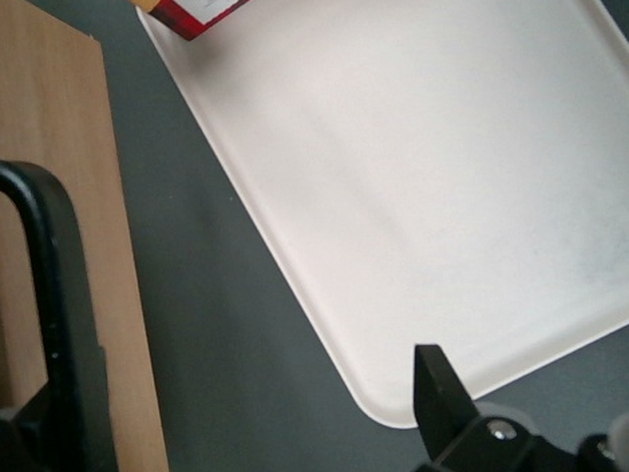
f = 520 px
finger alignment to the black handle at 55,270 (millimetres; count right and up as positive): (-43, 37)
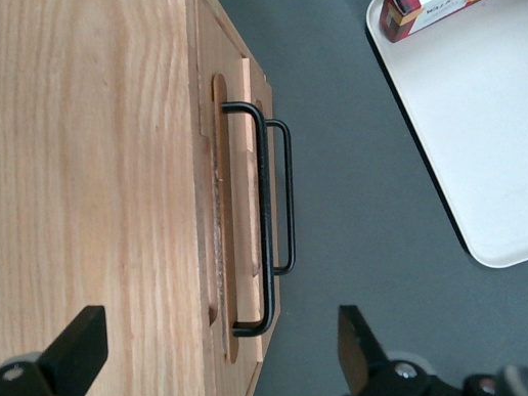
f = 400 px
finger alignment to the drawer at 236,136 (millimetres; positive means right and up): (3, 64)
